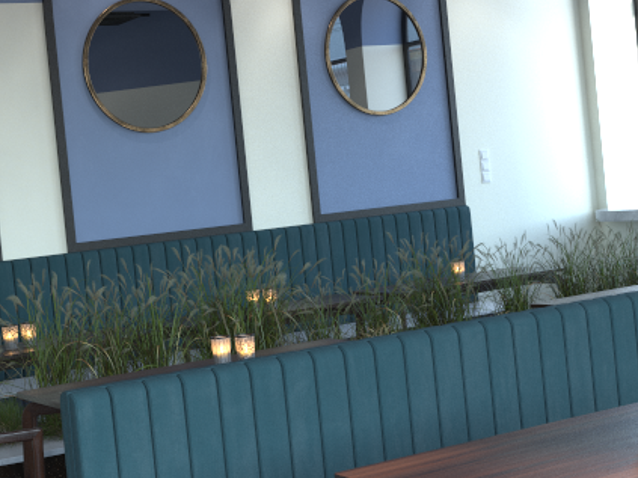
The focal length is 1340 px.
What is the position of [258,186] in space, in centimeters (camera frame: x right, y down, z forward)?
(-40, -35, 882)

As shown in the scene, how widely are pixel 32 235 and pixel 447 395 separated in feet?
14.1

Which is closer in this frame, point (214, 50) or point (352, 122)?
point (214, 50)

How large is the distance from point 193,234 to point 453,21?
8.64 ft

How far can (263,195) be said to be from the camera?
8.84 metres

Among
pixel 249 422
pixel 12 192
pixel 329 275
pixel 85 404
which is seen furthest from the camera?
pixel 329 275

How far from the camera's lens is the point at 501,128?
994 centimetres

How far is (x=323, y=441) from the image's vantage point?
4017 mm

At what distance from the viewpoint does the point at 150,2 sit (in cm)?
839

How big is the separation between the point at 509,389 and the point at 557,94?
6.17 m

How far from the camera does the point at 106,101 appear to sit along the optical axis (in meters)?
8.23

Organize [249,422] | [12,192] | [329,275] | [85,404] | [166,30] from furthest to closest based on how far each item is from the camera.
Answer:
1. [329,275]
2. [166,30]
3. [12,192]
4. [249,422]
5. [85,404]

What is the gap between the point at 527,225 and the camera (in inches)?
396

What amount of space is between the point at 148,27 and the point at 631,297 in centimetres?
452

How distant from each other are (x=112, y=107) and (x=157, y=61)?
0.44m

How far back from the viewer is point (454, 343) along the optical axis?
4282 millimetres

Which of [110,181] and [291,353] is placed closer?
[291,353]

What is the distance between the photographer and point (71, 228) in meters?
8.08

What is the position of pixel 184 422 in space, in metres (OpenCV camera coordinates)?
(-0.38, 0.52, 3.77)

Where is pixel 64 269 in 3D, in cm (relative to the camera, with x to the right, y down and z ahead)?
(-154, 18, 800)

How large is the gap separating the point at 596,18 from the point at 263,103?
3.00 m

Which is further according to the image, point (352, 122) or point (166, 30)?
point (352, 122)

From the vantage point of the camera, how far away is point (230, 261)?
861 cm
